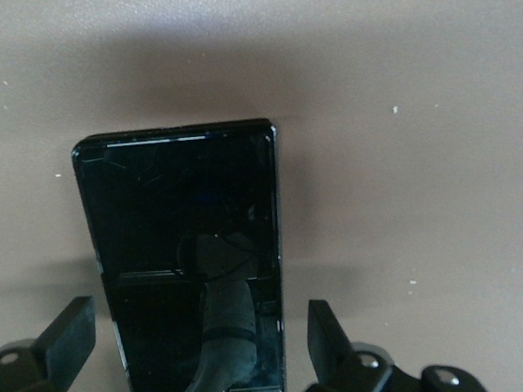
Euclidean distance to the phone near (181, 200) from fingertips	6.2 cm
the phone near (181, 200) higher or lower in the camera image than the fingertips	higher
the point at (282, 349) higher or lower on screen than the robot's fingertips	lower
